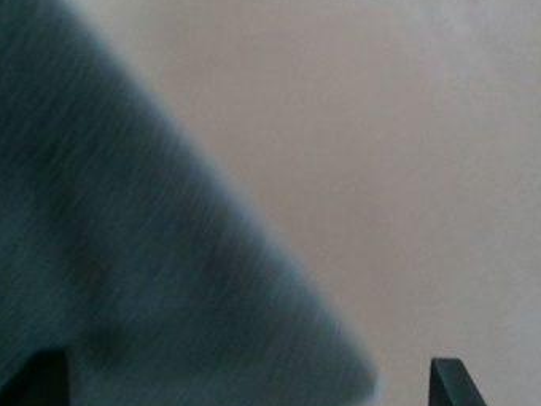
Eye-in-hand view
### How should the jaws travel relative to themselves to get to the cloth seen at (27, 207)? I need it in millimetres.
left by 49, up by 49 and back by 21

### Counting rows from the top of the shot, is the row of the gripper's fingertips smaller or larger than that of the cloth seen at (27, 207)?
larger

